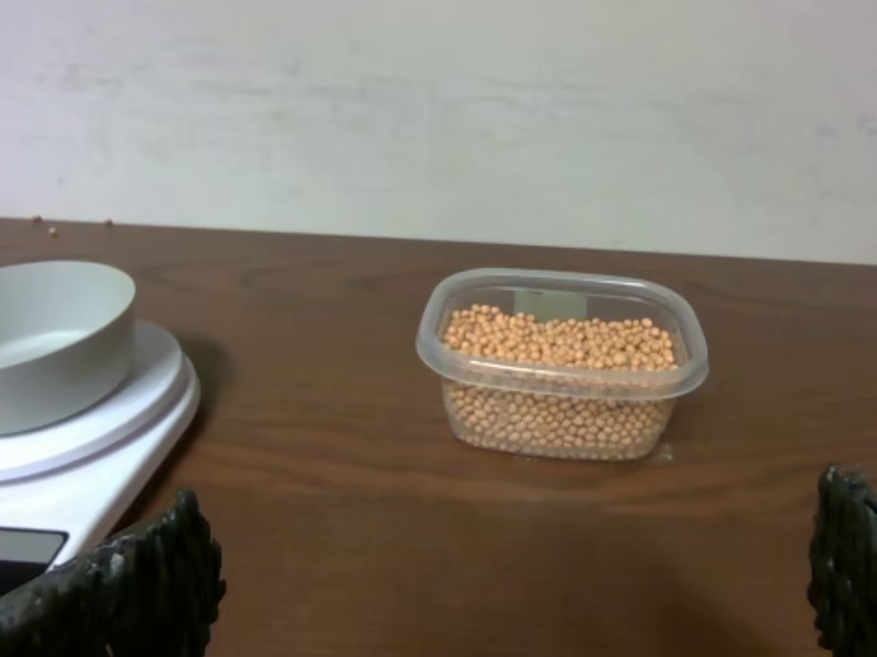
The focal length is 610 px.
Is 30 in more than the distance from the fingertips to the scale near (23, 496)? (Y/N)
Y

Q: how far are the fingertips from the bowl near (23, 326)?
15.0 in

